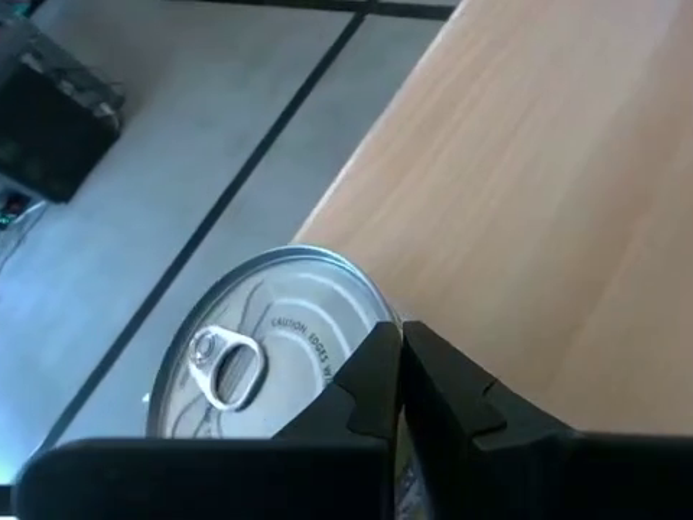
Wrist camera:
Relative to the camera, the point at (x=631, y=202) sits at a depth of 0.135 m.
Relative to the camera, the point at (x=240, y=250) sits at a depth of 1.531 m.
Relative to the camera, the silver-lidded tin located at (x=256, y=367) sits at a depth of 0.134 m.
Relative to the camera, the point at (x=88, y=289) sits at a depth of 1.864 m.
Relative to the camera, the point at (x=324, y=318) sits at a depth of 0.131 m.
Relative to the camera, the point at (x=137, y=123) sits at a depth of 2.291 m.
